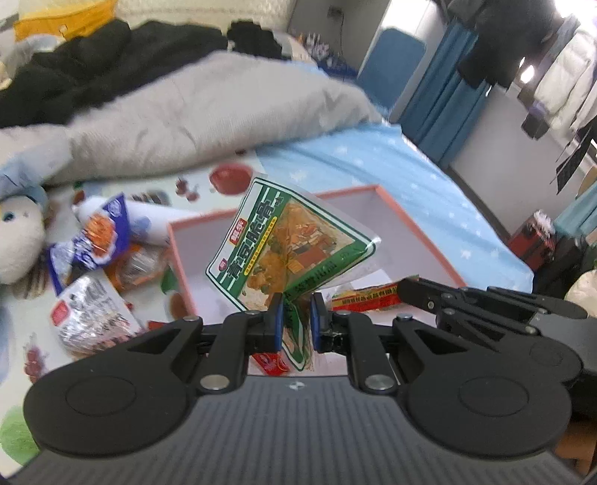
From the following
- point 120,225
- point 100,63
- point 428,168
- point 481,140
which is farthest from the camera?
point 481,140

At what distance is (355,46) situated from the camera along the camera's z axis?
1605mm

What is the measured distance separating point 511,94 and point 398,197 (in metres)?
1.83

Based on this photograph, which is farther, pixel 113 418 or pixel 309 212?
pixel 309 212

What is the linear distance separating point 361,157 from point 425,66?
185.4 cm

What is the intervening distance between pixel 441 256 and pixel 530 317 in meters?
0.26

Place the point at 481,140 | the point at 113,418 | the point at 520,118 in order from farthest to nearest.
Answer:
the point at 481,140 > the point at 520,118 > the point at 113,418

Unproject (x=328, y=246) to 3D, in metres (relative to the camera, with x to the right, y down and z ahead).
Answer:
(0.015, 0.006, 0.141)

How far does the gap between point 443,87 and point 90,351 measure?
8.298 ft

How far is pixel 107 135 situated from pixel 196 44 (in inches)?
16.69

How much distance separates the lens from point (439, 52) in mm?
1694

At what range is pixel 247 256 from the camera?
158 mm

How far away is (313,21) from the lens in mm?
1590

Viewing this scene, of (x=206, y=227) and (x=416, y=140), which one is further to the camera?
(x=416, y=140)

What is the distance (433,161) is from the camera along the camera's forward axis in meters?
2.16

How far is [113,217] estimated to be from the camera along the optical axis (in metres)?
0.32

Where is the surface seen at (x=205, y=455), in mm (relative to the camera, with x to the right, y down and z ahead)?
(-17, 41, 37)

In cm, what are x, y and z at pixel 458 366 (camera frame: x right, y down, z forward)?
(4.4, 3.6, 6.1)

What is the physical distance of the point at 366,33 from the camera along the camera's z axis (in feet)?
4.88

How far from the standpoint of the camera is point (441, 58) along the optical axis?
5.647ft

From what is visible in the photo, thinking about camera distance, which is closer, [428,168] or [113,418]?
[113,418]

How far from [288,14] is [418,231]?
1.84 metres

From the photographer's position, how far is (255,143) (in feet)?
1.85
